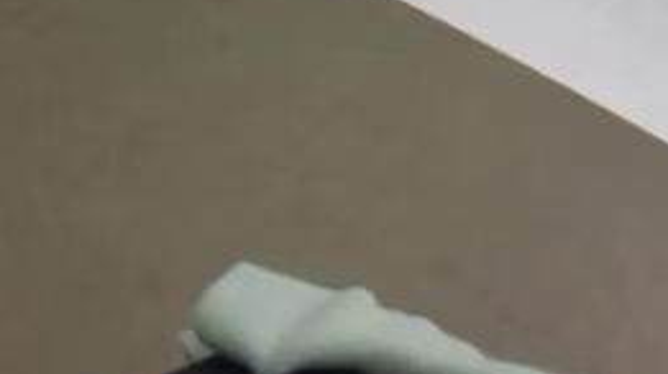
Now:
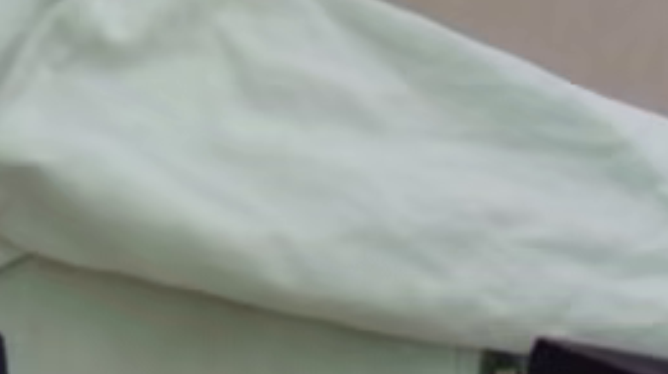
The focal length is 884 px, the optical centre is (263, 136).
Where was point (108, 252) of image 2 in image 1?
out of view
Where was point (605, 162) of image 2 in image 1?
out of view
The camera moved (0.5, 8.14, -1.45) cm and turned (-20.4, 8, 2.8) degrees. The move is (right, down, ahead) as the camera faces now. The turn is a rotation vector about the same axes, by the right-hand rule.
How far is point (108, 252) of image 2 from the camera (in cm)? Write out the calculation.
Same point in image 1: out of view, so can't triangulate
Estimated depth ≈ 22.4 cm
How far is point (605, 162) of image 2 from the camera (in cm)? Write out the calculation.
Same point in image 1: out of view, so can't triangulate
Estimated depth ≈ 32.7 cm
